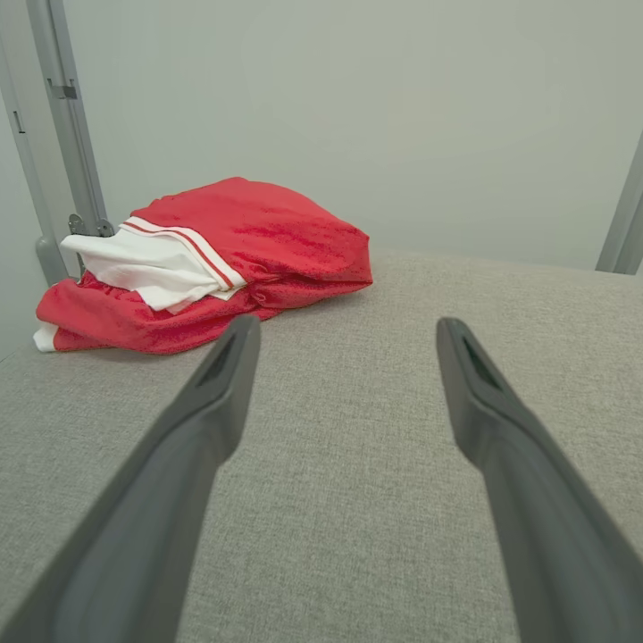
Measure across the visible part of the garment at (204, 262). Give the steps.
Actual size ≈ 23.7 cm
Edge pixels: (41, 320), (335, 217)
Apparent size = √((335 - 41)² + (320 - 217)²) = 312 px
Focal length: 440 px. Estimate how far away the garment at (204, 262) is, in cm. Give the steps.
Depth = focal length × actual size / apparent size = 440 × 23.7 / 312 = 33.4 cm
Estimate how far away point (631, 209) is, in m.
0.695
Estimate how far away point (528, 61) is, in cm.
62.6
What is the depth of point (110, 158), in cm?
84.3
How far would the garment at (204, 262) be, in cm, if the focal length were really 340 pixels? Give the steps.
Depth = focal length × actual size / apparent size = 340 × 23.7 / 312 = 25.8 cm
